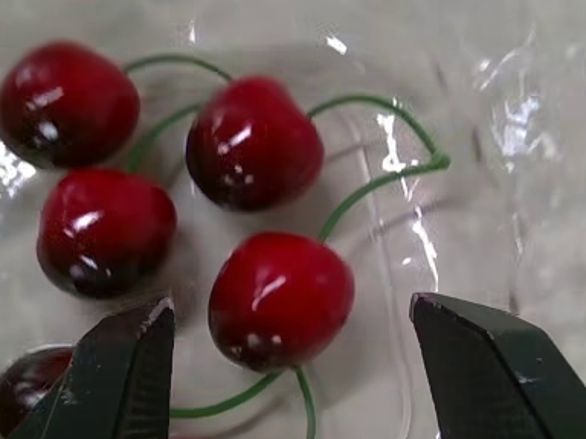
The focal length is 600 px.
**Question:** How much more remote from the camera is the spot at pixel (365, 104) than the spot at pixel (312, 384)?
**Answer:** That's about 2.2 centimeters.

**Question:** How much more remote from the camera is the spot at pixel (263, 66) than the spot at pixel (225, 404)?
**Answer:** That's about 2.7 centimeters.

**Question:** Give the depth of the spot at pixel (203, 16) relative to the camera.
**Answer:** It's 16.3 centimeters away.

